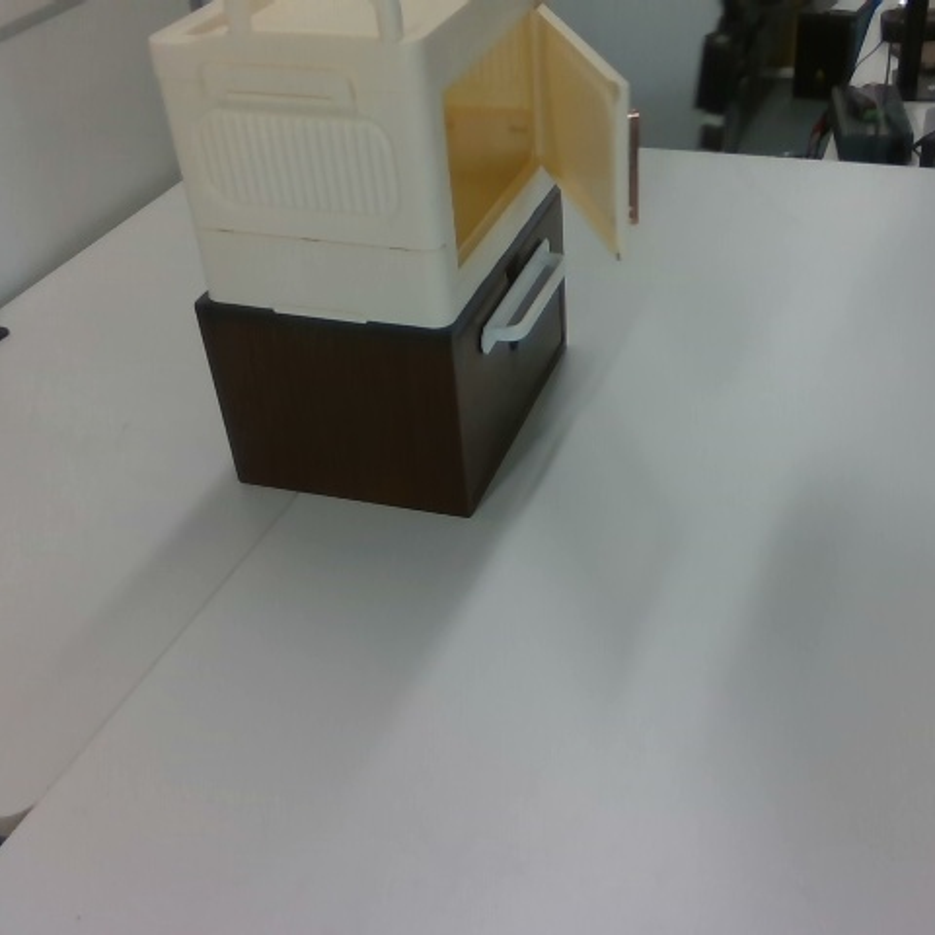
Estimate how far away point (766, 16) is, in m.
0.960
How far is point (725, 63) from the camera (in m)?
0.917
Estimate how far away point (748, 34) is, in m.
0.940
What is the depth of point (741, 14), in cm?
92.0
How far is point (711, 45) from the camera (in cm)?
91.3
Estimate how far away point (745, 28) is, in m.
0.926
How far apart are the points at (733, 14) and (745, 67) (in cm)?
4.5
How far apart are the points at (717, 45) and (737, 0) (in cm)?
3.8
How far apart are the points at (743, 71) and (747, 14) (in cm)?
4.5
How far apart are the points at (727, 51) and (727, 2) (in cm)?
4.1
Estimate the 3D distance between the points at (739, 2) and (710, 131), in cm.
10.5
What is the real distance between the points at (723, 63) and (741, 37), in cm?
3.0
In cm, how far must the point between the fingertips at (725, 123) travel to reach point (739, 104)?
3.7
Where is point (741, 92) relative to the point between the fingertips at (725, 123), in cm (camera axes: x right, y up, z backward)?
1.6, 3.2, -1.5
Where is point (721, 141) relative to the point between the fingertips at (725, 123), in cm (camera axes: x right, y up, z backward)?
-1.0, -2.5, 3.6
